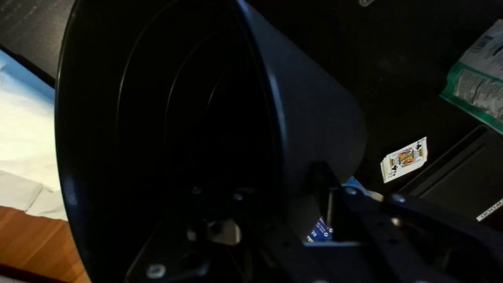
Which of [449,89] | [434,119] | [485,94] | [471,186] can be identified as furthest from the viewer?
[471,186]

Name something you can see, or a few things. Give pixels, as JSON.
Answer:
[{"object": "bin", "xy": [314, 114]}]

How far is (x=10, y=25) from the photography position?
1.062 feet

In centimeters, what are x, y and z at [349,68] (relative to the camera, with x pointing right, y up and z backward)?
(15.0, 11.8, -45.1)

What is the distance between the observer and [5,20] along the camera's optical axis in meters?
0.32

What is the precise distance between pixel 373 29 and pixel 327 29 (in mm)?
73

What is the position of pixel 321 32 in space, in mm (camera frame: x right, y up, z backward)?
(97, 156, -410)

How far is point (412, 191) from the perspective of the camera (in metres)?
0.65

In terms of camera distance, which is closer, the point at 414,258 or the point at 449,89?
the point at 414,258

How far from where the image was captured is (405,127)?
546 millimetres

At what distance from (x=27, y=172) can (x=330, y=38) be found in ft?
1.50

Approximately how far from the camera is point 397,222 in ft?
0.38

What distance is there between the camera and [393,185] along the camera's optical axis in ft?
2.07

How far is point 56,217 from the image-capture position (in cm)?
43.8

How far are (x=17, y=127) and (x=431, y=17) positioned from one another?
0.58 meters

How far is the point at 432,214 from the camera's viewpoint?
0.356 ft

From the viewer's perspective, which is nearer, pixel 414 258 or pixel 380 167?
pixel 414 258

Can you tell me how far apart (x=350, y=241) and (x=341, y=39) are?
15.10 inches
